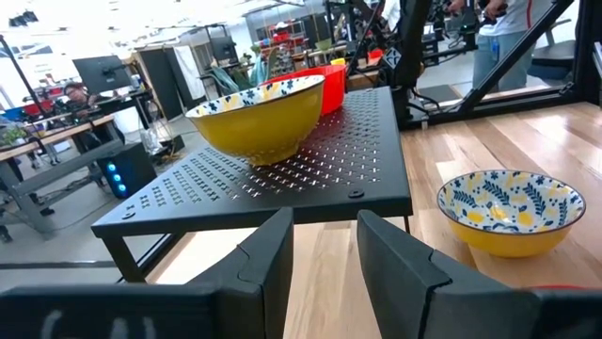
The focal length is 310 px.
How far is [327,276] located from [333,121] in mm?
173

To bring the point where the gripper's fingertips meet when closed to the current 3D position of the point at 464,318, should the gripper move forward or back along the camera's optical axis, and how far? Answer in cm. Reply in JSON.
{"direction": "back", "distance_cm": 6.0}

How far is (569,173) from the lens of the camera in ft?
1.358

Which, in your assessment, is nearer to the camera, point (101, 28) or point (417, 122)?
point (417, 122)

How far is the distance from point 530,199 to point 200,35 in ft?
15.245

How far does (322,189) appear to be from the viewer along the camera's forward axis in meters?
0.195

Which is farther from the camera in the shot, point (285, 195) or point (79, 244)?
point (79, 244)

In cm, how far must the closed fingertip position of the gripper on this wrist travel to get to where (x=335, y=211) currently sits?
6.7

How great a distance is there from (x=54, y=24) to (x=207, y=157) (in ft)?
16.697

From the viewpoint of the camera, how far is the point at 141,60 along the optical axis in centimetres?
392.8

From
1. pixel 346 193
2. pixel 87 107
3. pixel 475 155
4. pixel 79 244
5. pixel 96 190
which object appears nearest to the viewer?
pixel 346 193

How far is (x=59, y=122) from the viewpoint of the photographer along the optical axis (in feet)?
10.045

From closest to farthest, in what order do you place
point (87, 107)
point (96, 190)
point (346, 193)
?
point (346, 193) < point (87, 107) < point (96, 190)

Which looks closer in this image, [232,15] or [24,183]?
[24,183]

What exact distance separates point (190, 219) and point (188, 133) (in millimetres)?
4431

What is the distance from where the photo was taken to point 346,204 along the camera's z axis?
17.4 centimetres

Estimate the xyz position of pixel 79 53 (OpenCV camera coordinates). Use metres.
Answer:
(-2.970, -1.582, 3.992)

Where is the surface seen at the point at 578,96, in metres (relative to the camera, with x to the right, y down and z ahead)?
(0.596, -0.164, 0.652)

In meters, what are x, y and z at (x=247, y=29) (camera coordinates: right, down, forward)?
(-0.778, -1.998, 4.242)

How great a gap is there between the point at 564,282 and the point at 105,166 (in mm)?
3872

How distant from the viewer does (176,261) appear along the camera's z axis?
17.12 inches

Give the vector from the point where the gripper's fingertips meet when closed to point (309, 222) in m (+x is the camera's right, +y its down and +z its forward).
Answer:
(-0.006, 0.011, 0.072)

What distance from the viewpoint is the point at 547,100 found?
684 mm

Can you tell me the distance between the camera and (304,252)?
384mm

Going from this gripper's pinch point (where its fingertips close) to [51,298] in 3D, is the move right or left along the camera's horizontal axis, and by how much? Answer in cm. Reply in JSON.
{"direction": "left", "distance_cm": 3.8}

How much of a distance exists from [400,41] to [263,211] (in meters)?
0.554

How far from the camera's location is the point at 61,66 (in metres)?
3.916
